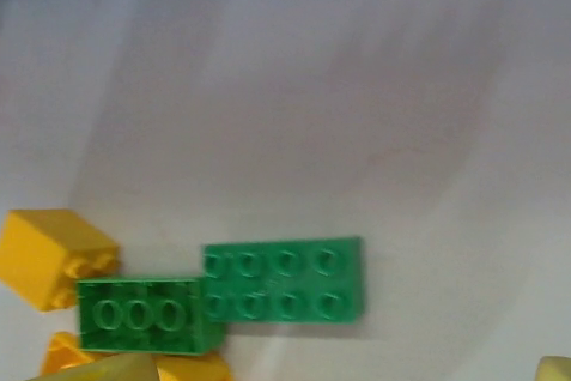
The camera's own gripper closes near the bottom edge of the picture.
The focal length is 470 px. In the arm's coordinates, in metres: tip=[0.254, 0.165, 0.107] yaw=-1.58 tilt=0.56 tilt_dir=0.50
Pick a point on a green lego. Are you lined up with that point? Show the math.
Green lego: at (299, 280)
Where the gripper would land: (417, 299)
Error right in the image ≈ -0.042 m
Error up in the image ≈ 0.008 m
Image right, in the arm's axes = (cos(yaw), sin(yaw)) = (cos(-1.58), sin(-1.58)) = (-0.009, -1.000)
Image up, in the arm's axes = (-sin(yaw), cos(yaw)) = (1.000, -0.009)
Move = error right × image right + error up × image up = -0.042 × (-0.009, -1.000) + 0.008 × (1.000, -0.009) = (0.008, 0.042) m
New position = tip + move = (0.254, 0.165) + (0.008, 0.042) = (0.262, 0.207) m
Length of the move = √(0.008² + 0.042²) = 0.043 m
Lined up (within 0.02 m)? 0.043 ≥ 0.02, so no
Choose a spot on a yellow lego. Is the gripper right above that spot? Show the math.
Yellow lego: at (49, 248)
Where the gripper would land: (417, 299)
Error right in the image ≈ -0.153 m
Error up in the image ≈ 0.018 m
Image right, in the arm's axes = (cos(yaw), sin(yaw)) = (cos(-1.58), sin(-1.58)) = (-0.009, -1.000)
Image up, in the arm's axes = (-sin(yaw), cos(yaw)) = (1.000, -0.009)
Move = error right × image right + error up × image up = -0.153 × (-0.009, -1.000) + 0.018 × (1.000, -0.009) = (0.019, 0.153) m
New position = tip + move = (0.254, 0.165) + (0.019, 0.153) = (0.273, 0.318) m
Length of the move = √(0.019² + 0.153²) = 0.154 m
Lined up (within 0.02 m)? 0.154 ≥ 0.02, so no
